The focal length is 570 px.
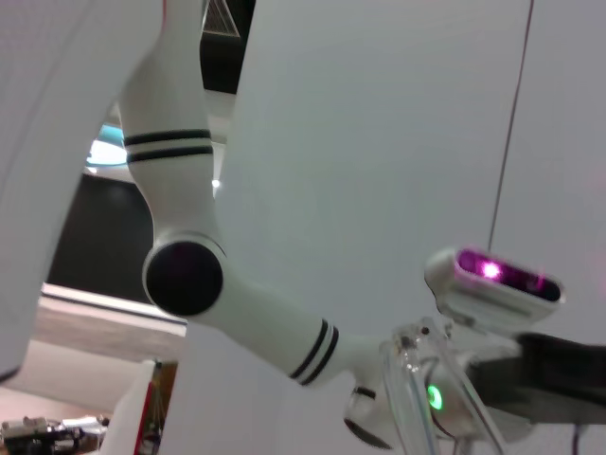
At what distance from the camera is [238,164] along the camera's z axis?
2.809ft

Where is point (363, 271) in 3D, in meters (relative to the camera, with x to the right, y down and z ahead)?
(0.075, 0.059, 0.793)

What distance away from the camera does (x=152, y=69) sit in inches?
18.54

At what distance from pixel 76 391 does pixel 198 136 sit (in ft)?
12.426

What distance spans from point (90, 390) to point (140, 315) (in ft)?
4.456

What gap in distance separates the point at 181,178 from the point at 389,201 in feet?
1.273

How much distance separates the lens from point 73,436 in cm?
273.6

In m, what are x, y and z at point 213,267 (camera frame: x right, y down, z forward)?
(-0.081, 0.033, 0.483)

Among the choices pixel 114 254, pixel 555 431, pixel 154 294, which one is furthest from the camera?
pixel 114 254

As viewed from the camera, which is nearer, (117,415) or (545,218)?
(545,218)

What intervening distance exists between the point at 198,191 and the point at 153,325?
16.301 feet

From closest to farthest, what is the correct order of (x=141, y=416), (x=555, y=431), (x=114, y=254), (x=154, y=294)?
(x=154, y=294), (x=555, y=431), (x=141, y=416), (x=114, y=254)

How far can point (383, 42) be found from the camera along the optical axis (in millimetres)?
872

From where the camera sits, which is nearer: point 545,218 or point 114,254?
point 545,218

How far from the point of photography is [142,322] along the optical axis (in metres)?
5.241

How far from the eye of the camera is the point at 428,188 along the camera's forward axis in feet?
2.646

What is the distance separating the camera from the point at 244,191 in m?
0.844

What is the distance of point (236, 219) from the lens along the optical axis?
2.744 feet

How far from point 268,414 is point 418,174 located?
38.9cm

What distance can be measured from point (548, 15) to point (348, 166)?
368 mm

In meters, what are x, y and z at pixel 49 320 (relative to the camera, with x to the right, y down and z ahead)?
(-2.364, 0.836, 5.271)

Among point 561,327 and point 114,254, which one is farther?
point 114,254

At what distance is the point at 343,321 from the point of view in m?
0.782
